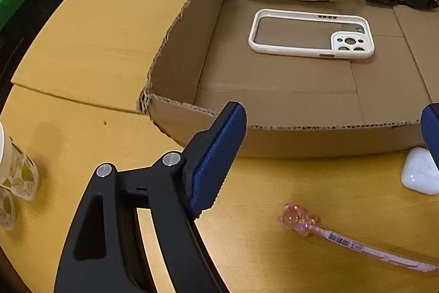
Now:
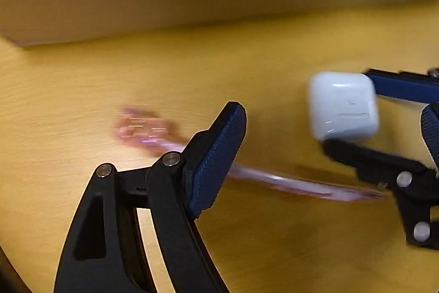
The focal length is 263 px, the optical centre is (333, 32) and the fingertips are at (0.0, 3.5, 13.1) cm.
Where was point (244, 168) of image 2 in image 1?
[363, 246]
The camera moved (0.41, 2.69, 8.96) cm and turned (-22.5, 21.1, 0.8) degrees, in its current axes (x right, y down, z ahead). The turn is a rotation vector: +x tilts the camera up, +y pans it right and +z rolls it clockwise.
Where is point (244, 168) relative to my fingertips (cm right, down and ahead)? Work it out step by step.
In image 1: (363, 246)
Lens distortion: too large to triangulate
Estimated depth: about 11.5 cm
Right of the camera: about -4.5 cm
Down from the camera: about 6.8 cm
Offset = (right, down, depth) - fingertips = (-4.5, 6.8, 11.5) - (0.0, 3.5, 13.1) = (-4.5, 3.3, -1.6) cm
Would closing now pinch that exact spot? no
